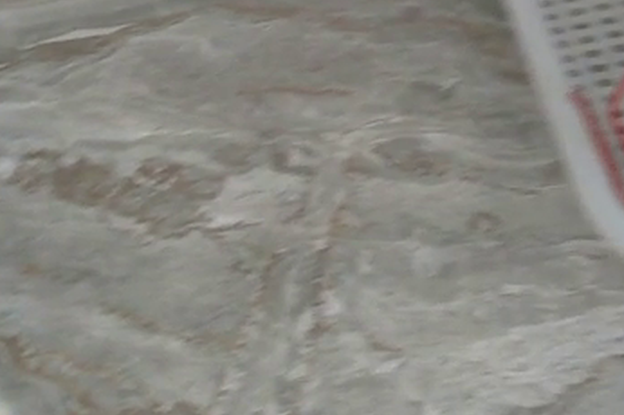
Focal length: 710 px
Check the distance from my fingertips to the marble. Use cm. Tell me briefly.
The separation between the fingertips and the marble measures 30 cm.
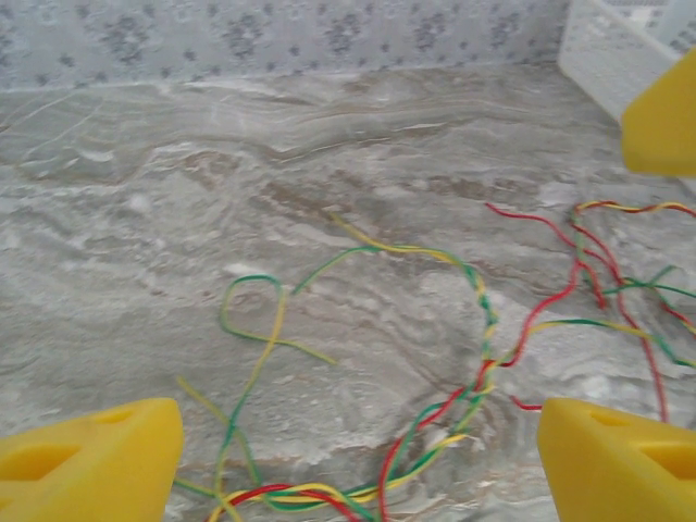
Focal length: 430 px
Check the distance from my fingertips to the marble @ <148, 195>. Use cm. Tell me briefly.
The separation between the fingertips and the marble @ <148, 195> measures 32 cm.
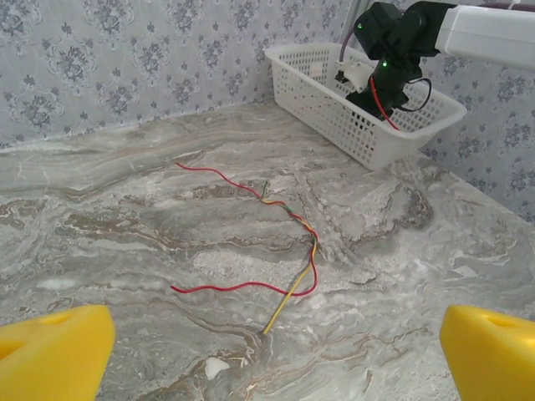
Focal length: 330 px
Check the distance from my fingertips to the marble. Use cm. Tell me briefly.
The separation between the fingertips and the marble measures 36 cm.
